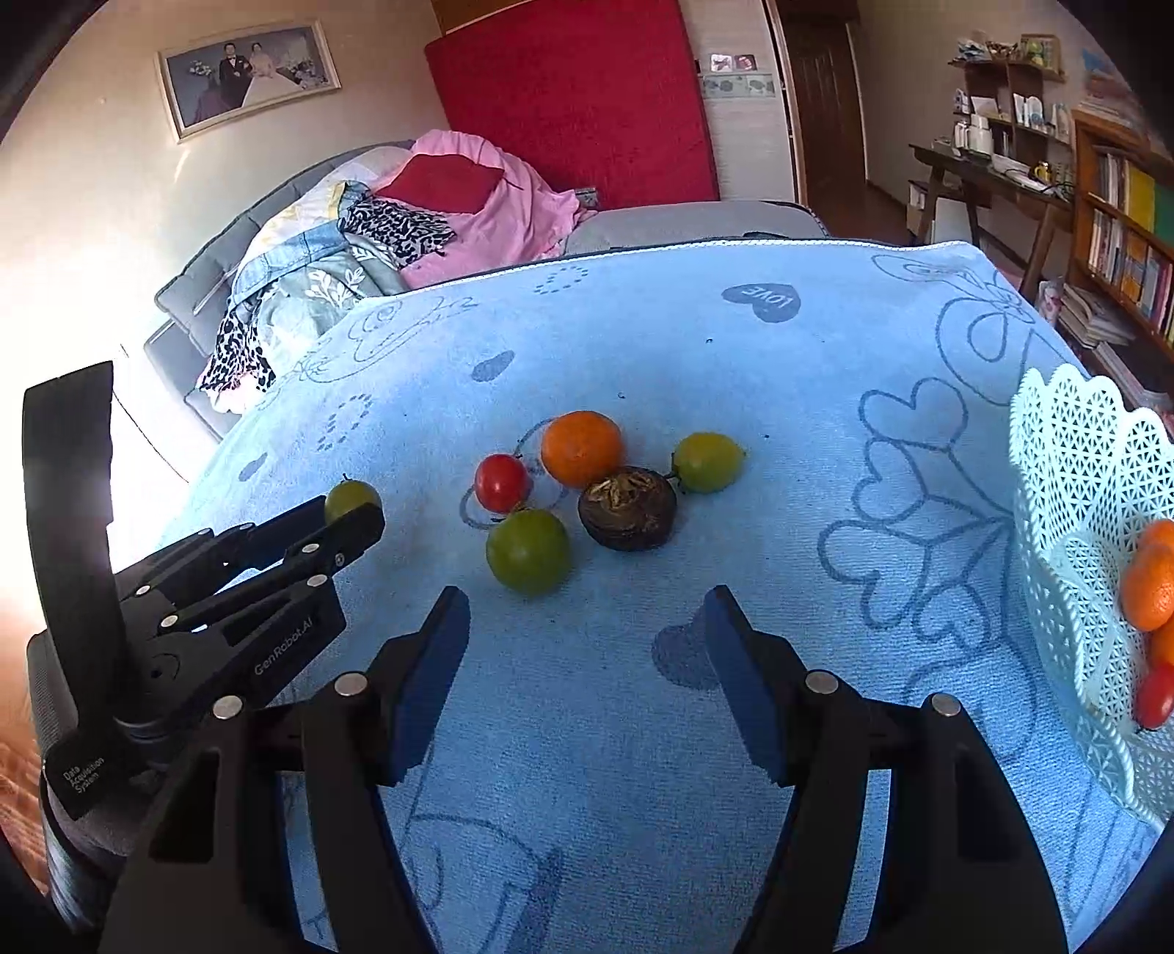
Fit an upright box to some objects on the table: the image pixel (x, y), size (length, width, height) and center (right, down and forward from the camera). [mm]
1. dark brown mushroom: [631, 508]; [39, 27, 24]; [19, 17, 186] mm

